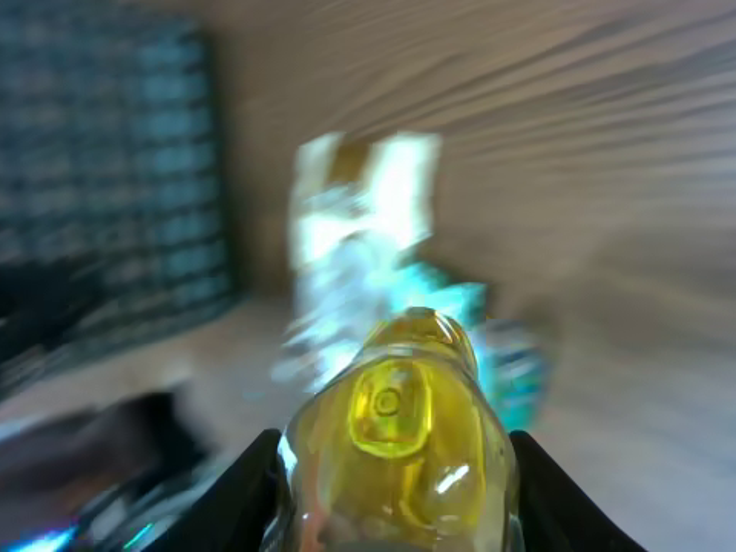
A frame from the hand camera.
Checking the spot at pixel (703, 247) against the bottle at (400, 445), the one with less depth is the bottle at (400, 445).
The real-world distance between the spot at pixel (261, 358) and the bottle at (400, 445) is approximately 22.1 inches.
Along the camera's viewing axis, the spot at pixel (54, 361) is 19.5 inches out.
distance from the spot at pixel (721, 63) to the spot at pixel (345, 169) is roughly 9.6 inches
